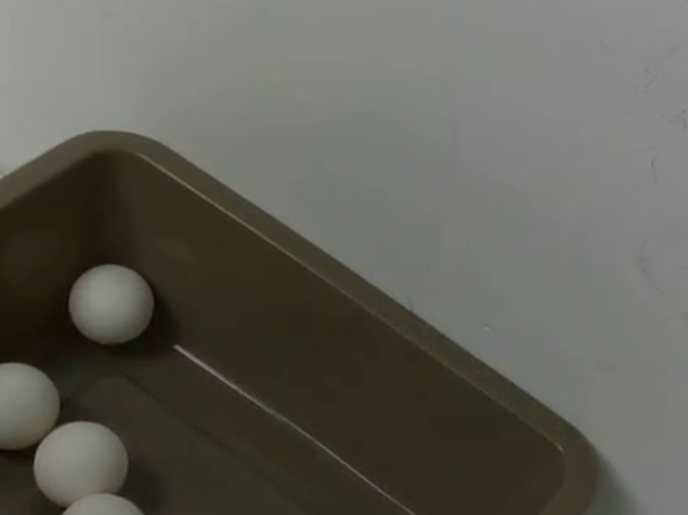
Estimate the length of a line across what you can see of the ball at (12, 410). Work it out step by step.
Real size ~ 4.0 cm
Edges: (12, 363), (12, 449)
Size in the image = 449 - 363 = 86 px
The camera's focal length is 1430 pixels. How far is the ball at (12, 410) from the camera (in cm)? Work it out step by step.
Depth = focal length * real size / size in the image = 1430 * 4.0 / 86 = 66.5 cm
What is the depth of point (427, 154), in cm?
62.3
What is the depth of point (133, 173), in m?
0.704
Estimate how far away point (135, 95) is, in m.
0.704
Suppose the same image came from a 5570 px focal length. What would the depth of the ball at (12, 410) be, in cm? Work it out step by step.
Depth = focal length * real size / size in the image = 5570 * 4.0 / 86 = 259.1 cm
